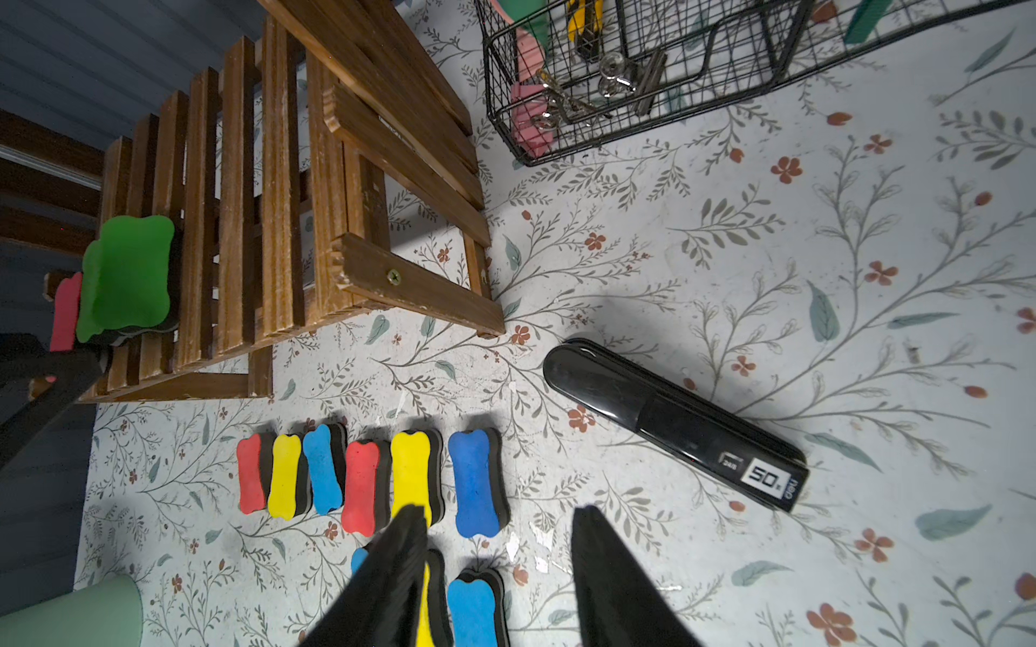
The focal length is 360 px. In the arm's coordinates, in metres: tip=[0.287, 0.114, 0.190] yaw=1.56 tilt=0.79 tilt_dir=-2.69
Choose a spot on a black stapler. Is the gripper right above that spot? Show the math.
Black stapler: at (672, 426)
Going straight down, the gripper lands at: (608, 450)
Gap right in the image ≈ 0.043 m
Gap up in the image ≈ 0.018 m
Image right, in the arm's axes = (cos(yaw), sin(yaw)) = (cos(1.56), sin(1.56)) = (0.011, 1.000)
Image up, in the arm's axes = (-sin(yaw), cos(yaw)) = (-1.000, 0.011)
Move = gap right * image right + gap up * image up = 0.043 * (0.011, 1.000) + 0.018 * (-1.000, 0.011) = (-0.018, 0.043) m
Target = tip + move = (0.287, 0.114) + (-0.018, 0.043) = (0.269, 0.157) m
Length of the move = sqrt((-0.018)^2 + 0.043^2) = 0.047 m
Lined up (within 0.02 m)? 0.047 >= 0.02, so no
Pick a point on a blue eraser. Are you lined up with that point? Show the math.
Blue eraser: at (474, 481)
Going straight down, the gripper lands at: (608, 450)
Gap right in the image ≈ -0.096 m
Gap up in the image ≈ -0.024 m
Image right, in the arm's axes = (cos(yaw), sin(yaw)) = (cos(1.56), sin(1.56)) = (0.011, 1.000)
Image up, in the arm's axes = (-sin(yaw), cos(yaw)) = (-1.000, 0.011)
Move = gap right * image right + gap up * image up = -0.096 * (0.011, 1.000) + (-0.024) * (-1.000, 0.011) = (0.023, -0.096) m
Target = tip + move = (0.287, 0.114) + (0.023, -0.096) = (0.310, 0.018) m
Length of the move = sqrt(0.023^2 + (-0.096)^2) = 0.099 m
Lined up (within 0.02 m)? 0.099 >= 0.02, so no
